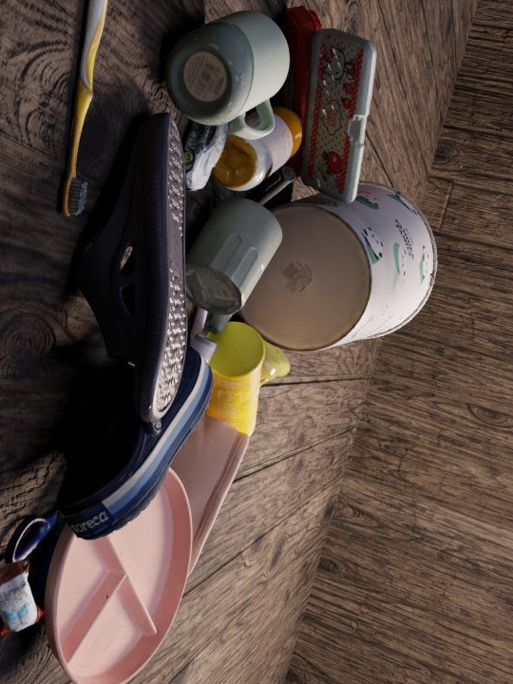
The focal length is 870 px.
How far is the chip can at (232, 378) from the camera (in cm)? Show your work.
Edge pixels: (243, 323), (230, 426)
Real span across the view ≈ 12.8 cm
Span in the image = √((243 − 230)² + (426 − 323)²) = 104 px
Distance = focal length × real span / span in the image = 870 × 12.8 / 104 = 107.1 cm
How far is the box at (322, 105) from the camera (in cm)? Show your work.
Edge pixels: (314, 12), (330, 197)
Real span across the view ≈ 22.0 cm
Span in the image = √((330 − 314)² + (197 − 12)²) = 186 px
Distance = focal length × real span / span in the image = 870 × 22.0 / 186 = 102.9 cm
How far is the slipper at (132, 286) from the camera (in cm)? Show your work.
Edge pixels: (142, 121), (152, 423)
Real span across the view ≈ 25.5 cm
Span in the image = √((152 − 142)² + (423 − 121)²) = 302 px
Distance = focal length × real span / span in the image = 870 × 25.5 / 302 = 73.5 cm
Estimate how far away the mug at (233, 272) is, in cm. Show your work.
Edge pixels: (260, 204), (198, 307)
Real span across the view ≈ 13.2 cm
Span in the image = √((260 − 198)² + (307 − 204)²) = 120 px
Distance = focal length × real span / span in the image = 870 × 13.2 / 120 = 95.7 cm
